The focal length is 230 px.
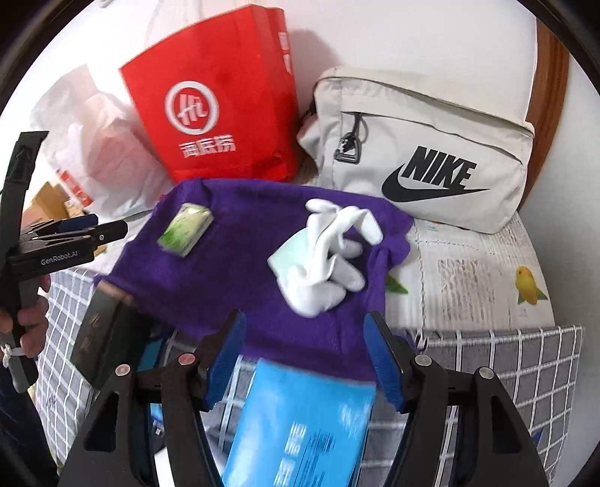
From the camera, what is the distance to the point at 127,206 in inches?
12.80

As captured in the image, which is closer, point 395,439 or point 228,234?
point 395,439

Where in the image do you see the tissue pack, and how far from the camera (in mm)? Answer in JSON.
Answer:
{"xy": [186, 229], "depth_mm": 276}

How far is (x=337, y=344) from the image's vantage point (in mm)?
201

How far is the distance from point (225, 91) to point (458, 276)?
357 millimetres

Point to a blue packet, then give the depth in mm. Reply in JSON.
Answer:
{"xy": [300, 427], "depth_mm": 118}

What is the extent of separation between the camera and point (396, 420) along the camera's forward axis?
0.153 metres

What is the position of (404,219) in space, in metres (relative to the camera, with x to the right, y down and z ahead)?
(0.124, -0.044, 0.265)

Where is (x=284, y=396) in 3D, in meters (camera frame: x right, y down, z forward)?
(-0.014, 0.095, 0.133)

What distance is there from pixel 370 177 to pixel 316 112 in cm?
13.9

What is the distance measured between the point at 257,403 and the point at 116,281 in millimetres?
220

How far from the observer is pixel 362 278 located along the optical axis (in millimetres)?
223

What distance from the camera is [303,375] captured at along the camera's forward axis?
0.142m

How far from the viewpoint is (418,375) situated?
67 millimetres

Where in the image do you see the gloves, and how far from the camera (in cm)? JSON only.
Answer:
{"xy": [326, 259], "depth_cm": 19.3}

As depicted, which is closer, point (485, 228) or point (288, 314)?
point (288, 314)

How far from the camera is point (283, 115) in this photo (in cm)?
26.8

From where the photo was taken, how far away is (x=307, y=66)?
27.9 cm

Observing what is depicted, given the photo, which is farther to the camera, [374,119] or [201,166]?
[201,166]

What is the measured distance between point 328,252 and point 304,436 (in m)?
0.150
